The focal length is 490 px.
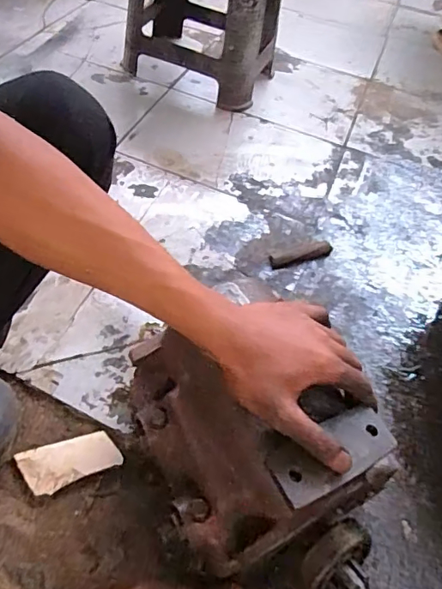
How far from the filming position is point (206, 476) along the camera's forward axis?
0.46 metres

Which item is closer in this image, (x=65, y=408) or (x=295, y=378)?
(x=295, y=378)

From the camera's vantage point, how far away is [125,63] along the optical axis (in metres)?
1.02

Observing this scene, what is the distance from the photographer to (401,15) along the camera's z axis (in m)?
1.37

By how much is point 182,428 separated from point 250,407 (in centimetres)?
9.9

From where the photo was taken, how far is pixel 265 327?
41.7 centimetres

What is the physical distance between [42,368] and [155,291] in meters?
0.34

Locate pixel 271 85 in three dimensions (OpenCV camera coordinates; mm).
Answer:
(117, -488, 1072)

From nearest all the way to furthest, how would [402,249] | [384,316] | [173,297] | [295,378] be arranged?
1. [173,297]
2. [295,378]
3. [384,316]
4. [402,249]

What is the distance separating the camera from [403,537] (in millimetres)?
604

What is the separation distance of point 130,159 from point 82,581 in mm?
615

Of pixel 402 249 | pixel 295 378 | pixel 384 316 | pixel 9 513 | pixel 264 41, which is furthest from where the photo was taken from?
pixel 264 41

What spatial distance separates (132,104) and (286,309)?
2.285 ft

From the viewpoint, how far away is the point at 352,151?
975 mm

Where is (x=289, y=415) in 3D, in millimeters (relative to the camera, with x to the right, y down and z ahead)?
(48, 84, 396)

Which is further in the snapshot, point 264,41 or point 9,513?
point 264,41

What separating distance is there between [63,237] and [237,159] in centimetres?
65.2

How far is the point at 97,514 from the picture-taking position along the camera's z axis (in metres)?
0.58

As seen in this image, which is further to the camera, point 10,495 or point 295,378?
point 10,495

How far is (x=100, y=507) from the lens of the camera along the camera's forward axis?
0.58 meters

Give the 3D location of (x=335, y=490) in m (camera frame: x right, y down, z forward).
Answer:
(0.081, 0.137, 0.407)

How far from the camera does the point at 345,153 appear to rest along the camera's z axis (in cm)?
96.7

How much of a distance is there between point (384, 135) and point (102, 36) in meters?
0.72
